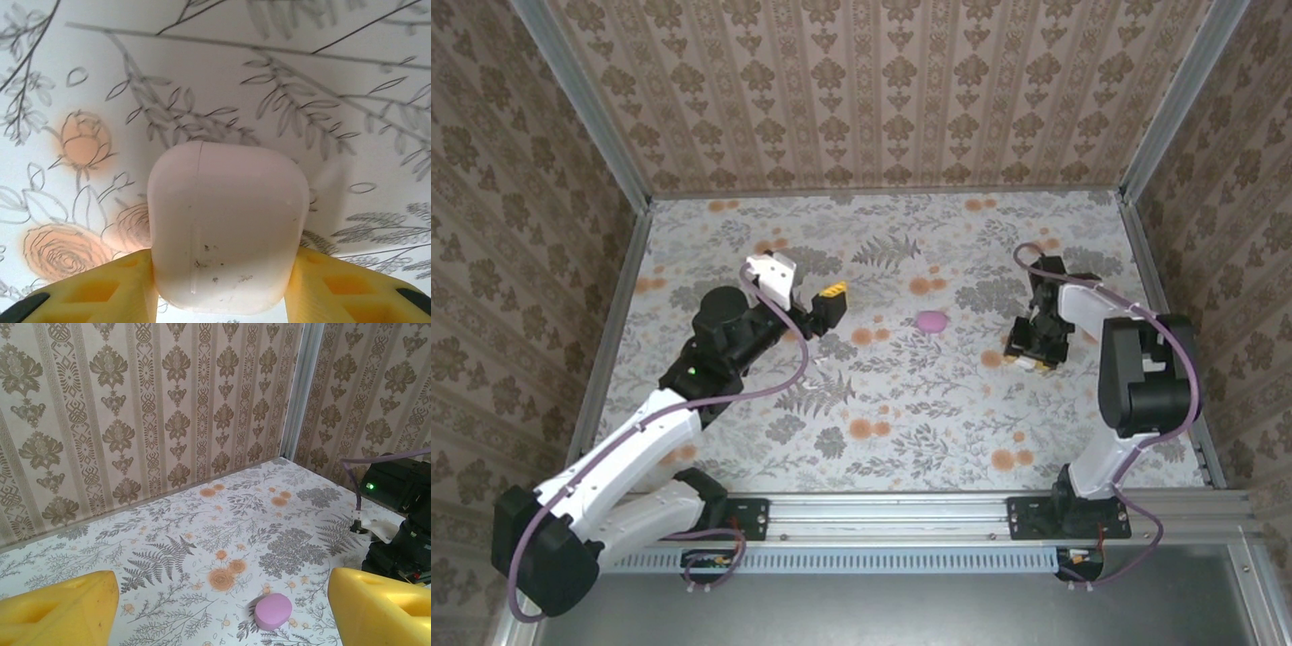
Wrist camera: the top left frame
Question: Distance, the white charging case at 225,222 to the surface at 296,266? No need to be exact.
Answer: about 28 millimetres

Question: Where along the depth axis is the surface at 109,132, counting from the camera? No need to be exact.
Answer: about 81 millimetres

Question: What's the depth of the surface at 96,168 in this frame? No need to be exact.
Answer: about 87 millimetres

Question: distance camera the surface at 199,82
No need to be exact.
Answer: about 72 millimetres

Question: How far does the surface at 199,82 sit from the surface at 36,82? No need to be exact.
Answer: about 48 millimetres

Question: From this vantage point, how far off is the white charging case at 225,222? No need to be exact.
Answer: about 70 millimetres

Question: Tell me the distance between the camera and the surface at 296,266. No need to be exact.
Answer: about 79 millimetres

